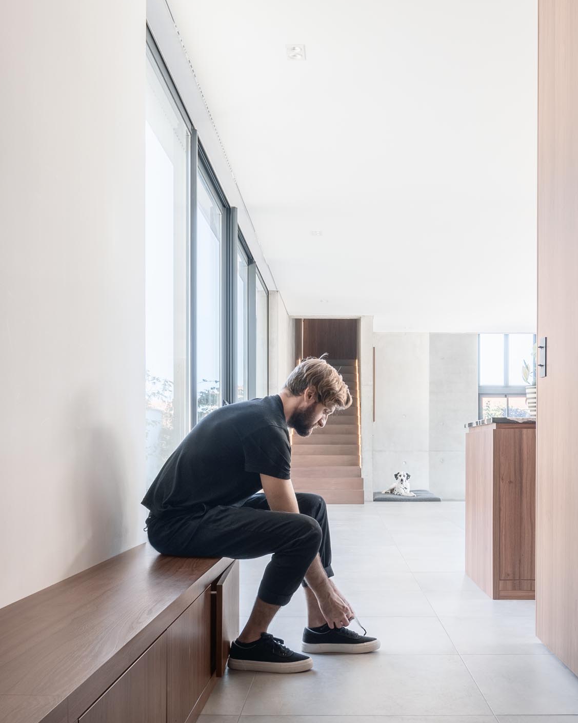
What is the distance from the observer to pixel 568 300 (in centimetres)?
284

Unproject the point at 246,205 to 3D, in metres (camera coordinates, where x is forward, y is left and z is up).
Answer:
(6.88, 0.33, 1.26)

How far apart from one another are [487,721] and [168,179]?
10.3ft

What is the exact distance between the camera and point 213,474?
2.76m

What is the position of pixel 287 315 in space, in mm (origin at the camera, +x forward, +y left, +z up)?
(12355, 2, 663)

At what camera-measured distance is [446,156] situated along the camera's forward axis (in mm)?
5617

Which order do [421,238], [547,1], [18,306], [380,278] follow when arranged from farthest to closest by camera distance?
[380,278] → [421,238] → [547,1] → [18,306]

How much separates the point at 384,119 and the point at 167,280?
1785mm

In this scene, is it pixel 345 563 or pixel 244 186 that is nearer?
pixel 345 563

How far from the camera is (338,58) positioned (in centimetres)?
428

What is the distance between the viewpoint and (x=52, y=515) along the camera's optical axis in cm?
225

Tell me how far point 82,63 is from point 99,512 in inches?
53.3

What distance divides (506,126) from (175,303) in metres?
2.33

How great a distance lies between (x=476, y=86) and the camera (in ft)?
14.9

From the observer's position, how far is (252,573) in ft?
15.9

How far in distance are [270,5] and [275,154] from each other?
6.23 ft

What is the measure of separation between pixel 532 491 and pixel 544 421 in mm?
982

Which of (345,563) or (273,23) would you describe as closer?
(273,23)

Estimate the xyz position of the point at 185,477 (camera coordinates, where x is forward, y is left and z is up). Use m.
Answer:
(2.75, 0.34, -0.38)

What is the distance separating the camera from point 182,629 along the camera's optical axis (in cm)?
212

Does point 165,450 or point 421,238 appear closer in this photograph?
point 165,450

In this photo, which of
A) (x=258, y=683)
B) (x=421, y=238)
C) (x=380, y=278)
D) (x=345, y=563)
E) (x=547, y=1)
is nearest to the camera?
(x=258, y=683)

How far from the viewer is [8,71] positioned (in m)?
2.01
